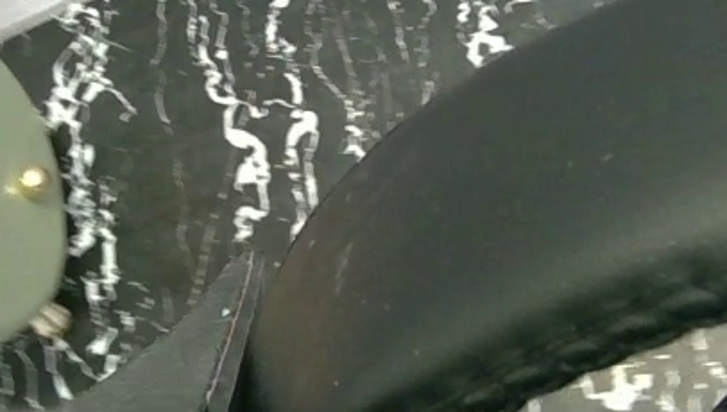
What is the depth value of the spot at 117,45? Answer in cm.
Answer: The spot at 117,45 sits about 58.4 centimetres away.
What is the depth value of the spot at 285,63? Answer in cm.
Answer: The spot at 285,63 sits about 52.7 centimetres away.
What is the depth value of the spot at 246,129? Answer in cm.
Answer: The spot at 246,129 sits about 52.1 centimetres away.
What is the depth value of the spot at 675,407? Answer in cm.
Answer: The spot at 675,407 sits about 39.0 centimetres away.
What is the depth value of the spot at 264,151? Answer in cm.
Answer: The spot at 264,151 sits about 51.0 centimetres away.
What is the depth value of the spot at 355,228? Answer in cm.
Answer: The spot at 355,228 sits about 7.8 centimetres away.
